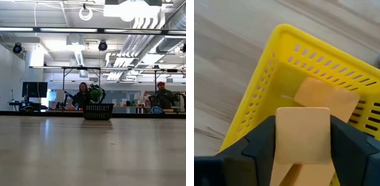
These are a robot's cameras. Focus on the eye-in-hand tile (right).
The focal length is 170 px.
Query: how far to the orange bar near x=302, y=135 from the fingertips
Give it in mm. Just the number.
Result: 21
